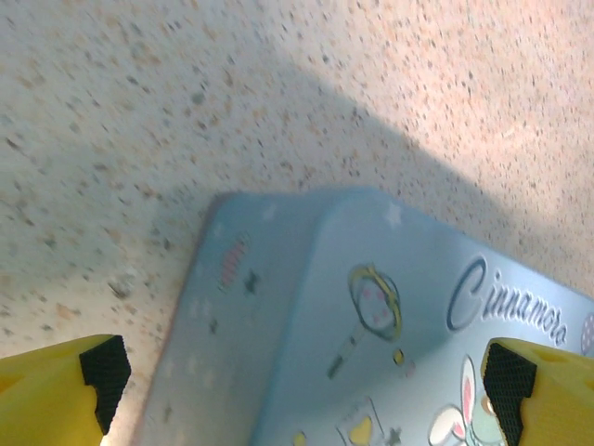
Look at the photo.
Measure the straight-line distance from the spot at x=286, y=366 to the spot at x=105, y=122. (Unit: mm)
97mm
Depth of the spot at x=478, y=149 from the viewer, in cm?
23cm
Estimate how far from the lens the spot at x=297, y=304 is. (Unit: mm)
72mm
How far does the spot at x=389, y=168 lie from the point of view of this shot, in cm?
19cm
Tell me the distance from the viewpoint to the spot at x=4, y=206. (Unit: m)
0.10m
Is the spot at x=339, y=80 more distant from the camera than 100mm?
yes
